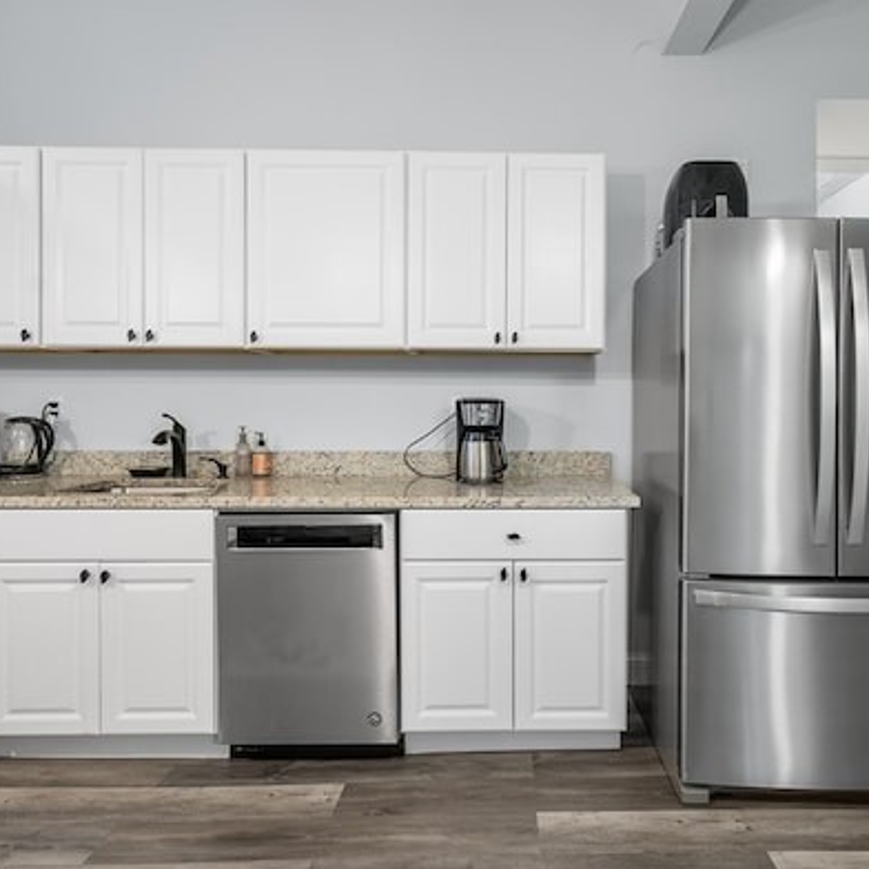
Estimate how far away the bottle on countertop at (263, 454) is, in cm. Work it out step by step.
Endpoints: (261, 431), (261, 477)
Actual size ≈ 18.0 cm
Size in pixels = 477 − 431 = 46 px
Focal length ≈ 870 px
Depth = focal length × actual size ÷ size in pixels = 870 × 18.0 ÷ 46 = 340.4 cm
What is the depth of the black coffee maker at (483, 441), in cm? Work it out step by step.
Endpoints: (480, 397), (481, 484)
Actual size ≈ 32.6 cm
Size in pixels = √((481 − 480)² + (484 − 397)²) = 87 px
Depth = focal length × actual size ÷ size in pixels = 870 × 32.6 ÷ 87 = 326.0 cm
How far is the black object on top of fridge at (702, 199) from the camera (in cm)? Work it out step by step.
Endpoints: (736, 162), (664, 250)
Actual size ≈ 38.9 cm
Size in pixels = √((736 − 664)² + (250 − 162)²) = 114 px
Depth = focal length × actual size ÷ size in pixels = 870 × 38.9 ÷ 114 = 296.9 cm
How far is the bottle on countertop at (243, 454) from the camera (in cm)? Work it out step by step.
Endpoints: (243, 425), (241, 477)
Actual size ≈ 20.3 cm
Size in pixels = √((243 − 241)² + (477 − 425)²) = 52 px
Depth = focal length × actual size ÷ size in pixels = 870 × 20.3 ÷ 52 = 339.6 cm
